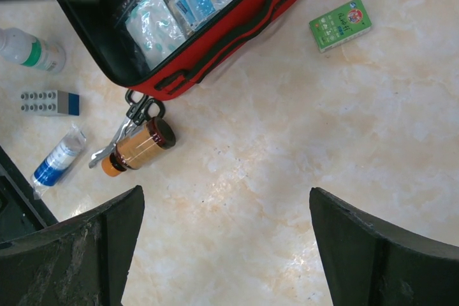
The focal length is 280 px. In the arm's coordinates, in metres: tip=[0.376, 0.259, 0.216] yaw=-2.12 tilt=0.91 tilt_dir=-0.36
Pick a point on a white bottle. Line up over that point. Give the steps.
White bottle: at (23, 50)
Where the gripper would land: (265, 174)
Error right in the image ≈ -0.309 m
Error up in the image ≈ 0.158 m
Image right, in the arm's axes = (cos(yaw), sin(yaw)) = (cos(-2.12), sin(-2.12)) = (-0.522, -0.853)
Image up, in the arm's axes = (-sin(yaw), cos(yaw)) = (0.853, -0.522)
Move = error right × image right + error up × image up = -0.309 × (-0.522, -0.853) + 0.158 × (0.853, -0.522) = (0.296, 0.181) m
Target = tip + move = (0.376, 0.259) + (0.296, 0.181) = (0.672, 0.440) m
Distance to move = √(0.296² + 0.181²) = 0.347 m
Lined up before the move (within 0.02 m)? 0.347 ≥ 0.02, so no
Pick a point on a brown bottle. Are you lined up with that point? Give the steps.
Brown bottle: at (151, 139)
Where the gripper would land: (265, 174)
Error right in the image ≈ -0.134 m
Error up in the image ≈ 0.041 m
Image right, in the arm's axes = (cos(yaw), sin(yaw)) = (cos(-2.12), sin(-2.12)) = (-0.522, -0.853)
Image up, in the arm's axes = (-sin(yaw), cos(yaw)) = (0.853, -0.522)
Move = error right × image right + error up × image up = -0.134 × (-0.522, -0.853) + 0.041 × (0.853, -0.522) = (0.105, 0.093) m
Target = tip + move = (0.376, 0.259) + (0.105, 0.093) = (0.481, 0.352) m
Distance to move = √(0.105² + 0.093²) = 0.140 m
Lined up (within 0.02 m)? 0.140 ≥ 0.02, so no
